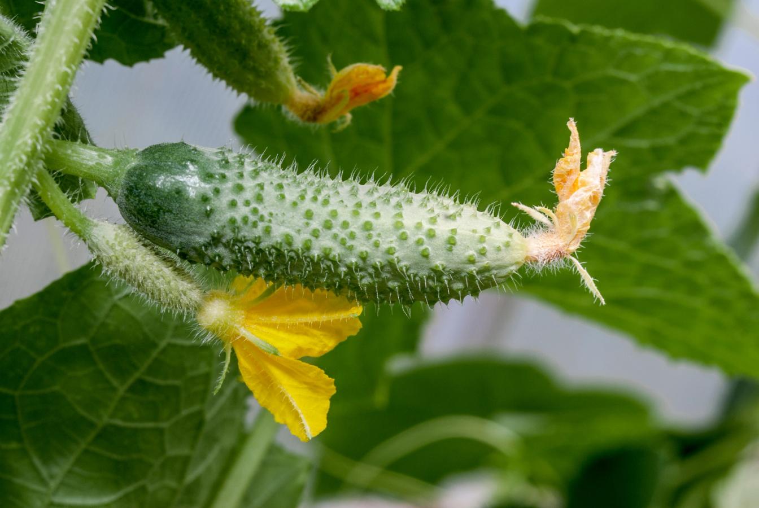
Along its longest axis, the cucumber at pixel (313, 227) measures 7.4 centimeters.
The physical width of the yellow flower at pixel (569, 207) comes out to 1.5 centimeters.
The cucumber at pixel (313, 227) appears at a camera distance of 19.2 centimeters.
Width-wise, the cucumber at pixel (313, 227) comes in at 2.0 centimeters.
